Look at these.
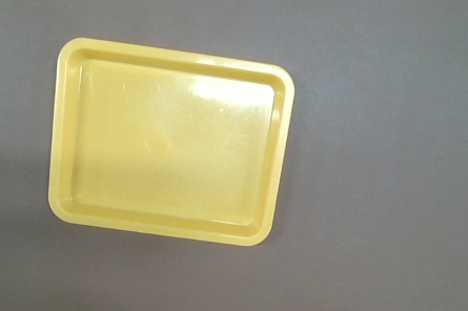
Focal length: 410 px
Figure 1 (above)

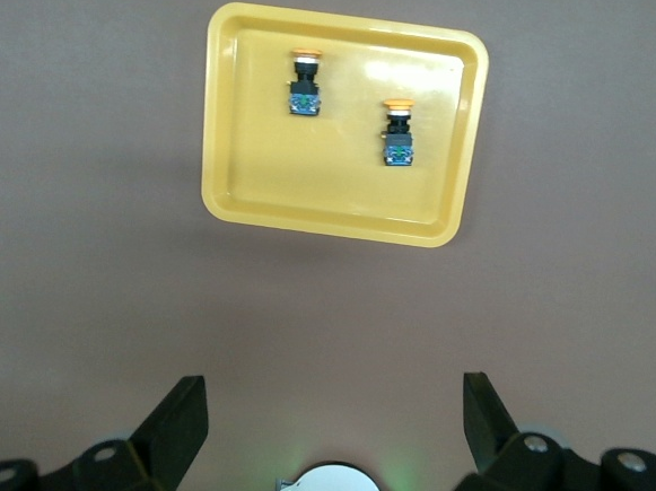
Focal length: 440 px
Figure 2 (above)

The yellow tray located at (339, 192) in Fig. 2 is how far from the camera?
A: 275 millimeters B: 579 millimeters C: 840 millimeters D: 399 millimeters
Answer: B: 579 millimeters
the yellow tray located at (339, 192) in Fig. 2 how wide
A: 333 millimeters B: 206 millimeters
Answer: A: 333 millimeters
